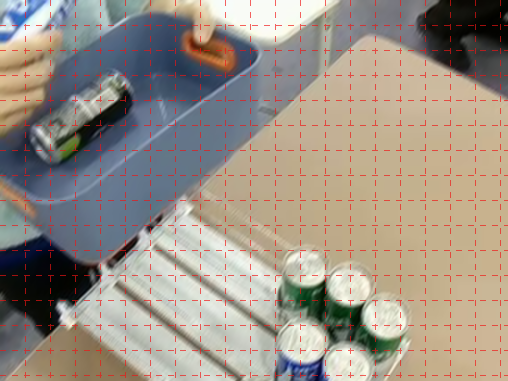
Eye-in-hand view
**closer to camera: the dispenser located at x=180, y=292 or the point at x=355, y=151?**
dispenser located at x=180, y=292

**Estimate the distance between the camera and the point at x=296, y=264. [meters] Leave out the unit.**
0.681

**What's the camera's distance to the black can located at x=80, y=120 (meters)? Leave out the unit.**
0.656

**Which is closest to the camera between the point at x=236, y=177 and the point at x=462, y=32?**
point at x=236, y=177

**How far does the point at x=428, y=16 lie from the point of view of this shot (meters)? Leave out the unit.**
2.365

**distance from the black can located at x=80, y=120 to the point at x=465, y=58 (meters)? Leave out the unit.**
2.126

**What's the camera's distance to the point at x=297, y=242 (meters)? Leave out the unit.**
0.863

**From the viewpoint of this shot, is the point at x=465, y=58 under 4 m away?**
yes

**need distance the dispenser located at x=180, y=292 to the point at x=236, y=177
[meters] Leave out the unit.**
0.210

